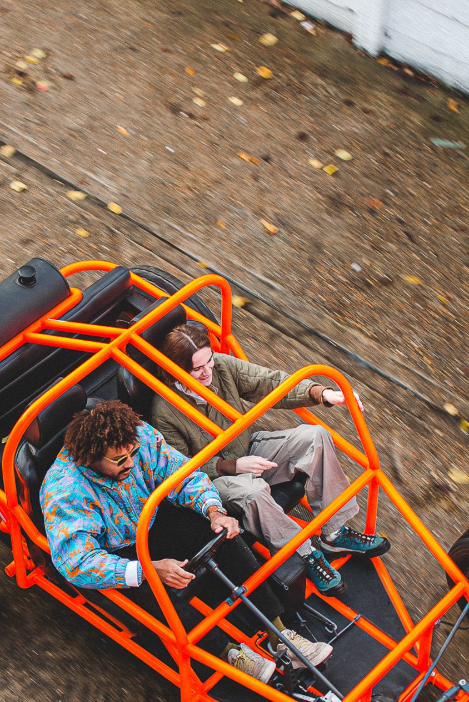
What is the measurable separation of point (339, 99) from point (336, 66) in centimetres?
36

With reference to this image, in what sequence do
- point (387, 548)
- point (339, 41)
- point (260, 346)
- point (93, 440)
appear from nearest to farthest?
point (93, 440) → point (387, 548) → point (260, 346) → point (339, 41)

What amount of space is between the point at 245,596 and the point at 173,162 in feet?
12.3

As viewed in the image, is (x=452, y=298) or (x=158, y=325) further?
(x=452, y=298)

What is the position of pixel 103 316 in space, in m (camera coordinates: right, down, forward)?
(-0.58, -0.15, 5.25)

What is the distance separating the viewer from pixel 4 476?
4.66 meters

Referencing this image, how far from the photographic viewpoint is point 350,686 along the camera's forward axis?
473 cm

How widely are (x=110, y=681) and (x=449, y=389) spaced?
2.57 meters

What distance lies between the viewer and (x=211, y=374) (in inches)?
196

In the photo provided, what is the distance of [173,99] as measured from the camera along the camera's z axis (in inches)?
317

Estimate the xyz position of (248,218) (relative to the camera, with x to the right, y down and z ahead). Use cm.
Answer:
(9, -81, 733)

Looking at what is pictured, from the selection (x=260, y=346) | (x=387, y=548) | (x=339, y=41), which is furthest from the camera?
(x=339, y=41)

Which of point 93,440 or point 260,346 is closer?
point 93,440

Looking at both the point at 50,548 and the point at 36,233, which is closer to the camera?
the point at 50,548

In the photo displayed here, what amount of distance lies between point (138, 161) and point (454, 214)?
2.01 m

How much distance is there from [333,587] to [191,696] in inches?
31.9

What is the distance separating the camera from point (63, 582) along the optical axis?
16.4ft

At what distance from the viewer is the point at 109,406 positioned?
4.47 m

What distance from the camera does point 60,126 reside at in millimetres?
7775

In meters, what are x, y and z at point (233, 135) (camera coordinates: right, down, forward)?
(-0.01, -1.39, 7.83)

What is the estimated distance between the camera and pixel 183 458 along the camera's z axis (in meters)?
4.83

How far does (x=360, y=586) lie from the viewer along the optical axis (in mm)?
5145

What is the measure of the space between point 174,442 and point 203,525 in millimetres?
401
